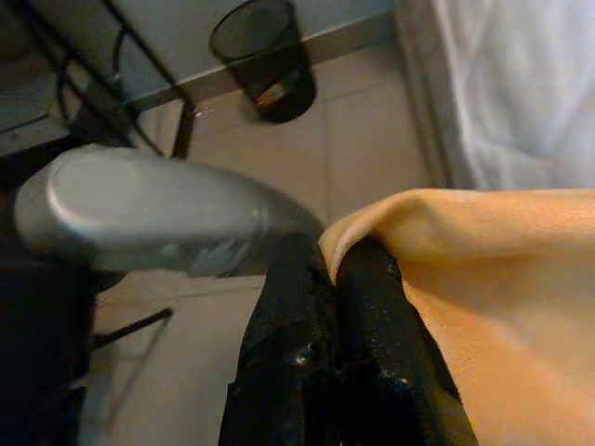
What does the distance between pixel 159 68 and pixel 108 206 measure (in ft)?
3.635

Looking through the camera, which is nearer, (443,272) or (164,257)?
(443,272)

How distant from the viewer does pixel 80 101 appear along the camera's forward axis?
3.216ft

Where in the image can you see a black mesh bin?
(263,57)

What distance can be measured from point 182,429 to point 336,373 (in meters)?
0.906

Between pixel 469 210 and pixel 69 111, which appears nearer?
pixel 469 210

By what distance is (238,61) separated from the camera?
3.284 ft

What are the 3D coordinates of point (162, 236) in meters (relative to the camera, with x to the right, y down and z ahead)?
(-0.098, 0.011, 0.272)

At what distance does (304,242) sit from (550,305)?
2.60 inches

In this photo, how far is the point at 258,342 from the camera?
61 mm

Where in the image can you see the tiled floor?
[363,120]

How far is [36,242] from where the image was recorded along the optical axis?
280mm

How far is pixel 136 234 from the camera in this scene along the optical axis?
260 mm

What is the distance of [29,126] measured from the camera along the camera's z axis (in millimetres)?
965

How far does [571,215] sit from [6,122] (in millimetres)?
1260

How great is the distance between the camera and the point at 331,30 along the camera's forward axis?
1.108 meters

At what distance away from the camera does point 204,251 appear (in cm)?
30.2

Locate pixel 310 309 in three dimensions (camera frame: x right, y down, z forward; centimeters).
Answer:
(0.2, 1.5, 6.2)

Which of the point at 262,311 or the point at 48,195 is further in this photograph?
the point at 48,195
